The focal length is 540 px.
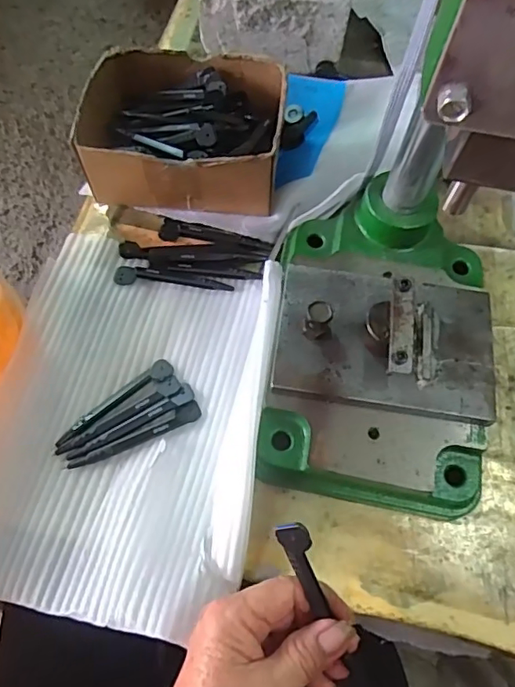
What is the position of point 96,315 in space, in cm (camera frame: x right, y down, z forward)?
(-13.0, -2.2, 43.4)

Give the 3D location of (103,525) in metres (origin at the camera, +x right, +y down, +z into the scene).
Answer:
(-0.101, 0.119, 0.355)

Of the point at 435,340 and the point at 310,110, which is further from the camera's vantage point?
the point at 310,110

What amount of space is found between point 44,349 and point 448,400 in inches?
11.70

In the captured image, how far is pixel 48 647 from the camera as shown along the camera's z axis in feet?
1.430

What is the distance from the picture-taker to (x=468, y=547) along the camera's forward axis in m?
0.375

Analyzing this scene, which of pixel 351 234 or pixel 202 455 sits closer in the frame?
pixel 202 455

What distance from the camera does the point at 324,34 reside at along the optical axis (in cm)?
52.2

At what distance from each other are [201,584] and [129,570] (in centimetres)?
4.5

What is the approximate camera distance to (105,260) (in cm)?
45.3

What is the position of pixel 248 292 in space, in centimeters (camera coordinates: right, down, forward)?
(-0.7, -4.2, 44.6)

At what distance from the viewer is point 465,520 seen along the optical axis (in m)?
0.381

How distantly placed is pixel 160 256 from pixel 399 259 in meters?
0.193

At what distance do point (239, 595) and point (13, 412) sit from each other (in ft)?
0.710

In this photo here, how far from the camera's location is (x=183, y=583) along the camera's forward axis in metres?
0.327

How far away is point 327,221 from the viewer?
0.454m

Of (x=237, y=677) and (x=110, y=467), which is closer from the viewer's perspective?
(x=237, y=677)

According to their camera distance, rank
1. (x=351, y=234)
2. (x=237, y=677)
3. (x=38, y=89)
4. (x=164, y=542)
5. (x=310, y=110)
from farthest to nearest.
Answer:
(x=38, y=89), (x=310, y=110), (x=351, y=234), (x=164, y=542), (x=237, y=677)

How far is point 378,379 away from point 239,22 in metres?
0.375

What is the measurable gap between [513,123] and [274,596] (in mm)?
241

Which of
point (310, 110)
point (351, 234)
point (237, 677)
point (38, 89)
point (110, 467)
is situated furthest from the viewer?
point (38, 89)

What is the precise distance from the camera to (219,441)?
15.38 inches

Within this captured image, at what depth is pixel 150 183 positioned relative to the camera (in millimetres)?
446
